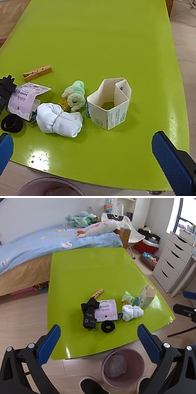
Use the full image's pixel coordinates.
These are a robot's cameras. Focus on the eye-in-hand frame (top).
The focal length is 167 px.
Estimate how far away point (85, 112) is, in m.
0.278
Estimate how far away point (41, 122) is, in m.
0.241
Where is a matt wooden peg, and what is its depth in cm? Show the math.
Position in the image: (38, 74)
Edges: (23, 78), (51, 68)
Apparent size = √((51 - 23)² + (78 - 68)²) = 30 px
True size ≈ 6.1 cm
Distance from the camera = focal length × true size / apparent size = 167 × 6.1 / 30 = 34.0 cm
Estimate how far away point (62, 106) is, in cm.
27.5
